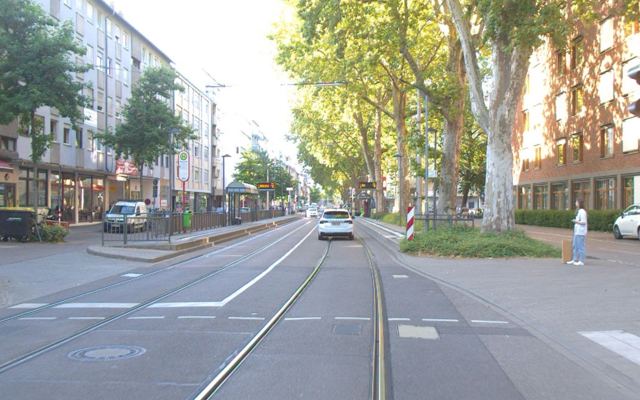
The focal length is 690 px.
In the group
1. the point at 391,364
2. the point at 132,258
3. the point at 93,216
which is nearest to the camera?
the point at 391,364

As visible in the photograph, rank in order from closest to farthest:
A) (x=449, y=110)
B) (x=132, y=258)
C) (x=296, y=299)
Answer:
(x=296, y=299) → (x=132, y=258) → (x=449, y=110)

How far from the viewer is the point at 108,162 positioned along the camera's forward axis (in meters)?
51.3

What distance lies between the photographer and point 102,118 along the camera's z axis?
5028 centimetres

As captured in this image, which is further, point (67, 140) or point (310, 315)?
point (67, 140)

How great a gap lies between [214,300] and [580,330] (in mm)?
5777

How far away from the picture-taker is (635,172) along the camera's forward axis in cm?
3728

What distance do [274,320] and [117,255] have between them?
452 inches

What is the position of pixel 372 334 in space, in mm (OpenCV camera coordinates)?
(643, 1565, 8469)

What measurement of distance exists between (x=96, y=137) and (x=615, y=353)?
131 ft

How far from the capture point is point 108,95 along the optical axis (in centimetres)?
5136

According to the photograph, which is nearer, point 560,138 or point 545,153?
point 560,138

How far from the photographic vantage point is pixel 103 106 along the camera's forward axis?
50.6 meters

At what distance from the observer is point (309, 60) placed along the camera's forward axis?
54.7m

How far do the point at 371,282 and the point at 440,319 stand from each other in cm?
476

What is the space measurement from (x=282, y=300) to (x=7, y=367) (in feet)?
17.7

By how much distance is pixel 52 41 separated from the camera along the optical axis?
28230 millimetres

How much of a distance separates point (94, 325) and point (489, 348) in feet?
16.8

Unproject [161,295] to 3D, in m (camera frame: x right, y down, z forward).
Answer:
(-2.78, 1.60, 12.30)

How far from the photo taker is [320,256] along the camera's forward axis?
21476 millimetres

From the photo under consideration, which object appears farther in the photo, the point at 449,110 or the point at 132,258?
the point at 449,110

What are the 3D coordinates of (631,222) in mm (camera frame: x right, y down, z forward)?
(13117, 925, 28888)

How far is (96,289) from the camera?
1339 centimetres
